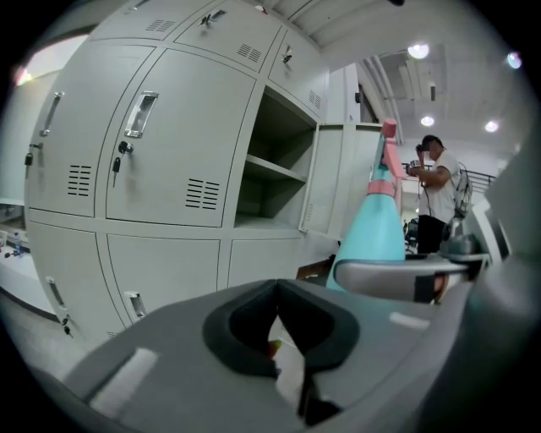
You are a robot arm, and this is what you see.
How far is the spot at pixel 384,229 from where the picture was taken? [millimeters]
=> About 95 millimeters from the camera.
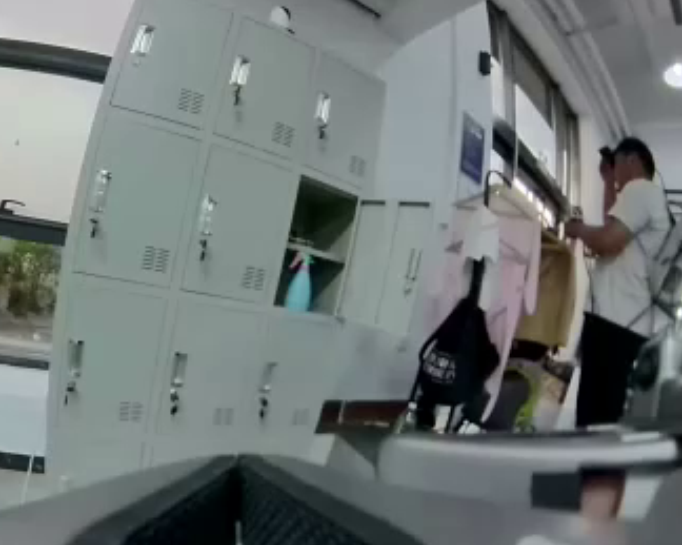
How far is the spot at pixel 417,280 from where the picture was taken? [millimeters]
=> About 1000 millimeters from the camera.
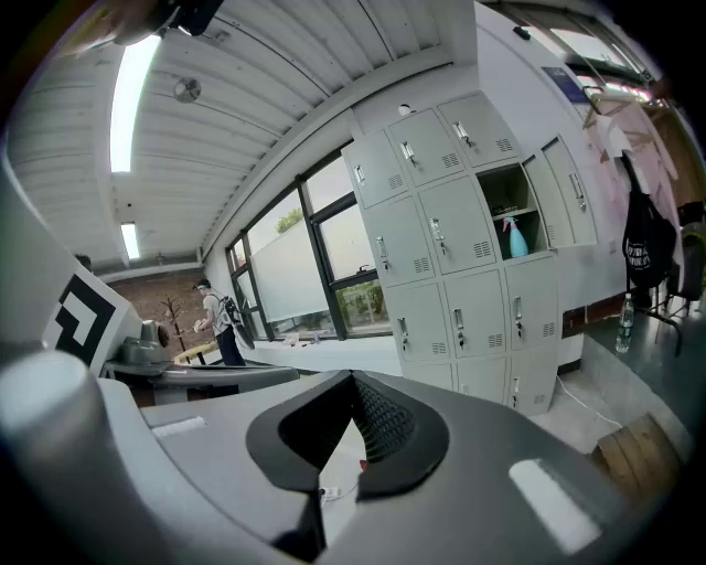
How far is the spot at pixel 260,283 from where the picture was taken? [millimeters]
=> About 2536 millimeters from the camera.
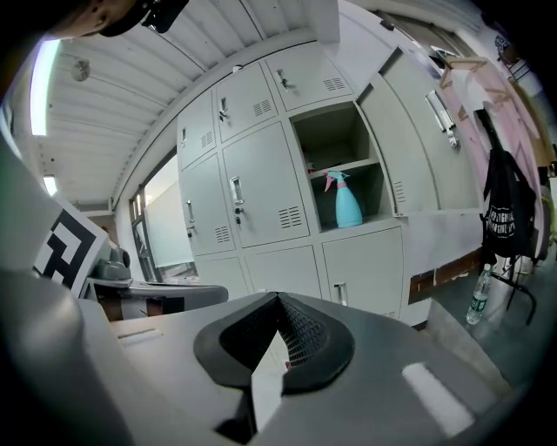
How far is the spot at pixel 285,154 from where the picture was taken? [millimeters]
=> About 408 millimeters from the camera.
